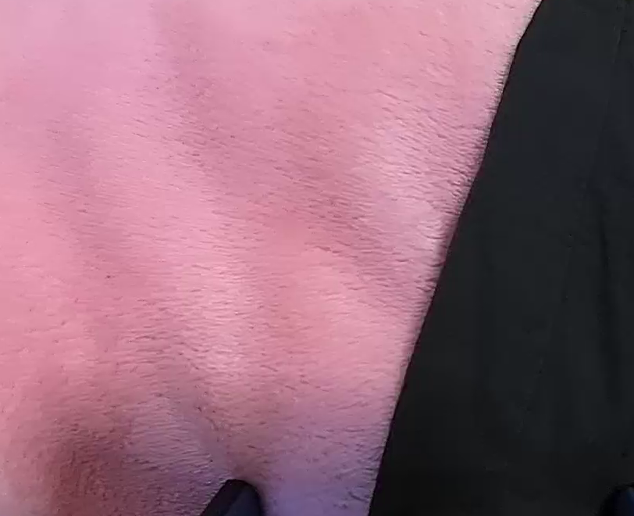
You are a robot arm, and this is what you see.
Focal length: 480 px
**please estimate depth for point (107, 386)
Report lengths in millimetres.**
122 millimetres

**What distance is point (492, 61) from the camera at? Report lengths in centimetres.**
14.1 centimetres

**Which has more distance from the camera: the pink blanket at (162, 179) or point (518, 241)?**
the pink blanket at (162, 179)

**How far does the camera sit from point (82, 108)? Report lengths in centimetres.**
15.7 centimetres

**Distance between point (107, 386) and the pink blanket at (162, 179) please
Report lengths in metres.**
0.061 metres

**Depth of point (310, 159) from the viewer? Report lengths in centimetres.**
13.5 centimetres

